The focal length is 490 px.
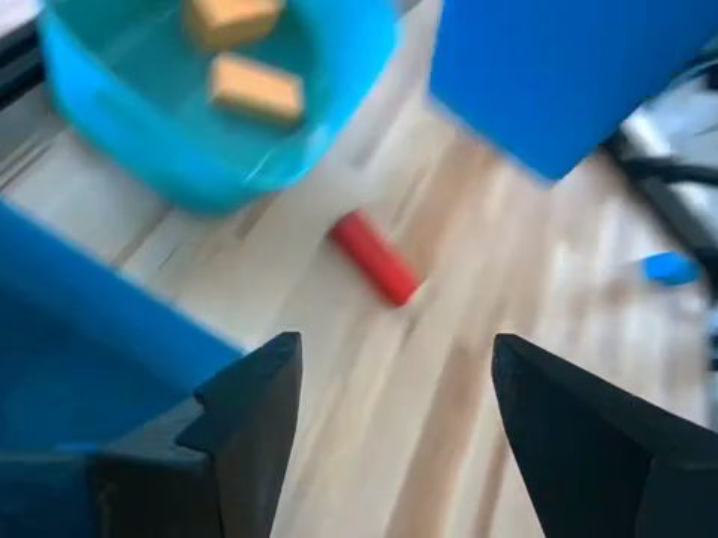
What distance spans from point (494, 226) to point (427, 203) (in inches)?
3.31

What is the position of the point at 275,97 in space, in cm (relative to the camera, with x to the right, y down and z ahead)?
(-5.7, -11.8, 33.4)

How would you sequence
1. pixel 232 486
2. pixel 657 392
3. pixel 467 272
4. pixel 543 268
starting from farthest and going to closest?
pixel 657 392 → pixel 543 268 → pixel 467 272 → pixel 232 486

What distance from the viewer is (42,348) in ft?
0.754

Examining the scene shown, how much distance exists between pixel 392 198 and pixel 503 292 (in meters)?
0.138

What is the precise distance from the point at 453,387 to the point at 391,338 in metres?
0.067

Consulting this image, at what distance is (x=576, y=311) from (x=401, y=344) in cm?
24.1

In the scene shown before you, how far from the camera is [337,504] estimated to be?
0.289 metres

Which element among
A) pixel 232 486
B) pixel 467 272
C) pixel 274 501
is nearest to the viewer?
pixel 232 486

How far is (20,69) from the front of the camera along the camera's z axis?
0.248 metres

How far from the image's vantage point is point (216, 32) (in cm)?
31.6

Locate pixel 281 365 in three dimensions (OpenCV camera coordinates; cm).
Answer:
(-1.4, 1.7, 8.5)

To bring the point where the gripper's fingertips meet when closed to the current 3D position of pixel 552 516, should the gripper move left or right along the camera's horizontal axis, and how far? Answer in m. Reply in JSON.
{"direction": "right", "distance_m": 0.023}

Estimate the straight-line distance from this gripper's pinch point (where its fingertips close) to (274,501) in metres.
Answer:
0.041

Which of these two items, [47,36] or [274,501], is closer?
[274,501]

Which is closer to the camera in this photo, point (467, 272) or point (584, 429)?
point (584, 429)

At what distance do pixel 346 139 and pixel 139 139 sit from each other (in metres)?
0.180

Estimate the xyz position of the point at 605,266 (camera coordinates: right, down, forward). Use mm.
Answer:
(286, -3, 560)

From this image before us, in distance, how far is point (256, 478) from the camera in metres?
0.071

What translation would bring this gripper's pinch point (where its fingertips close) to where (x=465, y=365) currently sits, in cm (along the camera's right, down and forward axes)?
(7.4, 5.7, 27.6)

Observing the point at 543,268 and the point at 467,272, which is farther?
the point at 543,268

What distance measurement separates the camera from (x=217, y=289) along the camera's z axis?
28.9 cm

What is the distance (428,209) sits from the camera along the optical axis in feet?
1.360

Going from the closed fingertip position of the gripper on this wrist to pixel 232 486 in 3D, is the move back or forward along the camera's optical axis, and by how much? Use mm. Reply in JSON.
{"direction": "back", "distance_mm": 48}

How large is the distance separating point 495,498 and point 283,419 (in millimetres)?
332

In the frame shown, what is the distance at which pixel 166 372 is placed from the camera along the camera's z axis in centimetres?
25.6

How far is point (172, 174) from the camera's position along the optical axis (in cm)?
25.3
